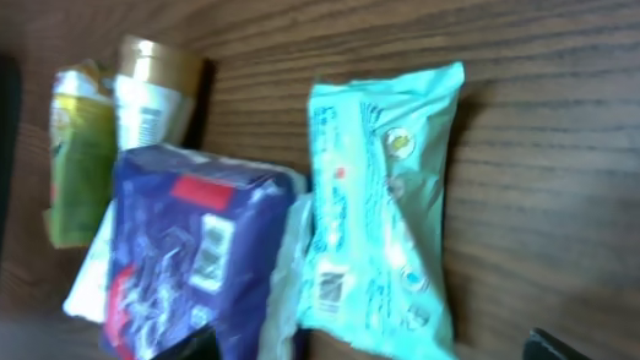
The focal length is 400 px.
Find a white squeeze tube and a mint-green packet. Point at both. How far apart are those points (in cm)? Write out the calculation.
White squeeze tube: at (158, 75), depth ~ 24.1 cm
Mint-green packet: at (374, 296), depth ~ 17.4 cm
Difference across the image ~ 17.7 cm
Depth difference = 24.1 - 17.4 = 6.7 cm
Straight-line distance = sqrt(difference across the image**2 + depth difference**2) = sqrt(17.7**2 + 6.7**2) = 18.9 cm
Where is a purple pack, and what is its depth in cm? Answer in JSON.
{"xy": [210, 240], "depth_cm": 18.0}
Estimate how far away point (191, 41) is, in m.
0.284
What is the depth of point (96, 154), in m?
0.288
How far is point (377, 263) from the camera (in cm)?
17.1
